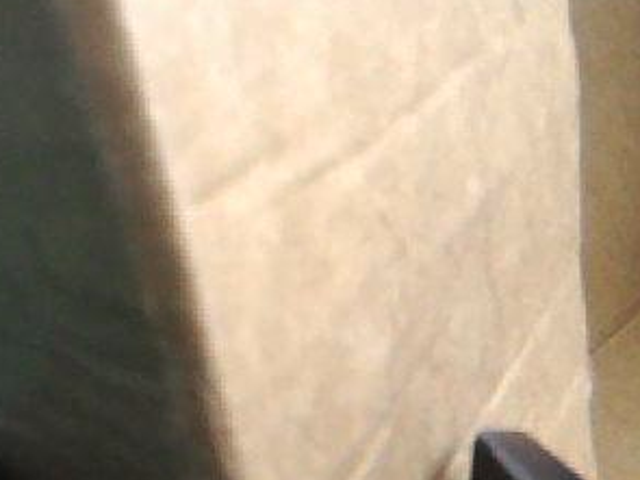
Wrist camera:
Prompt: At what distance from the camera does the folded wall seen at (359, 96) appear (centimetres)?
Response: 10.4 cm.

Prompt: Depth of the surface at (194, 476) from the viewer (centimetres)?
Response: 8.7 cm.

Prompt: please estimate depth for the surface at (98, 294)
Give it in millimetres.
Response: 85 mm.

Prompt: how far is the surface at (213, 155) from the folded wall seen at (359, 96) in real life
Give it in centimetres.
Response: 2.6 cm.

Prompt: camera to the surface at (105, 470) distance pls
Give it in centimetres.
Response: 9.6 cm.

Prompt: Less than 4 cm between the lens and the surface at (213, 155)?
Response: No.

